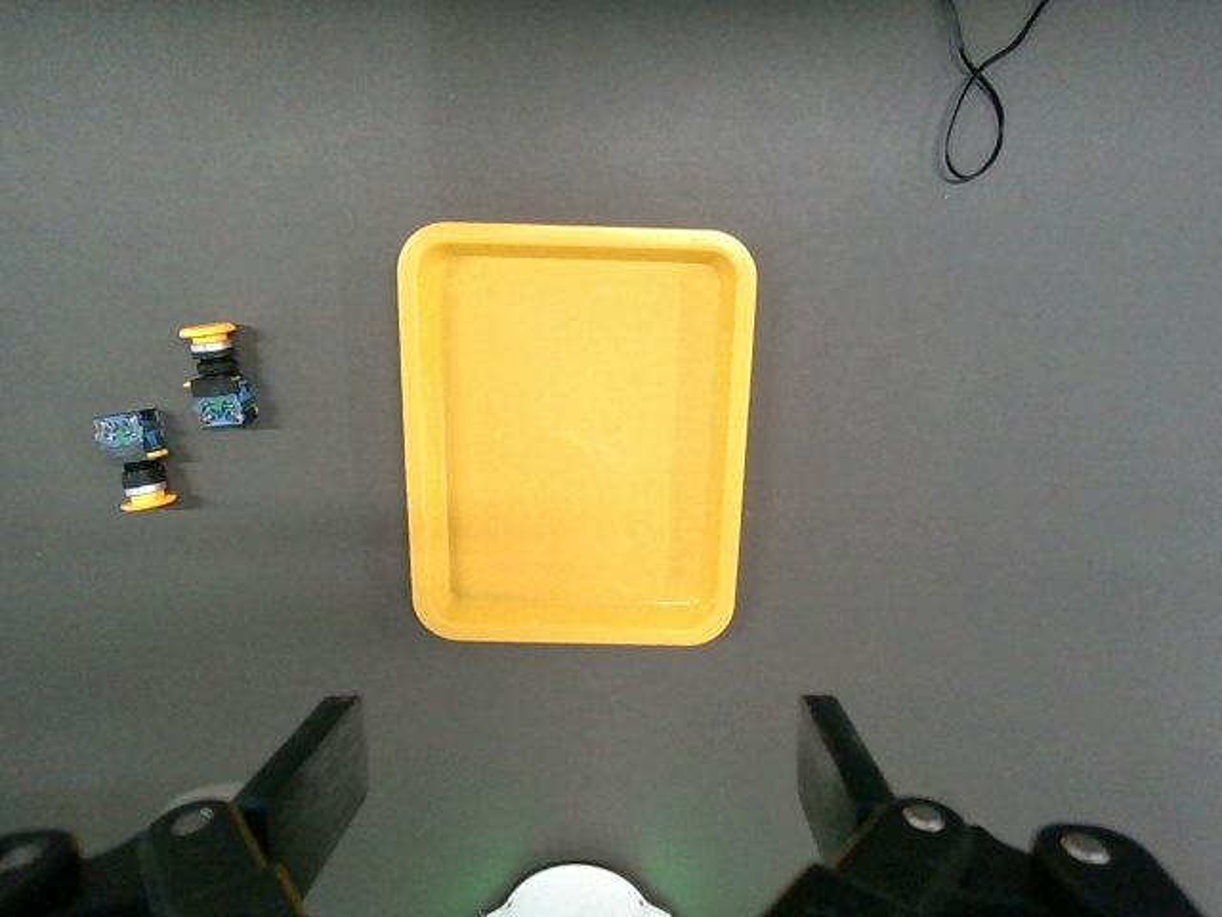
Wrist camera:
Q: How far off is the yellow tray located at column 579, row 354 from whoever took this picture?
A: It's about 59 centimetres away.
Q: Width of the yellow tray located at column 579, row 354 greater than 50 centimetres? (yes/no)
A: no
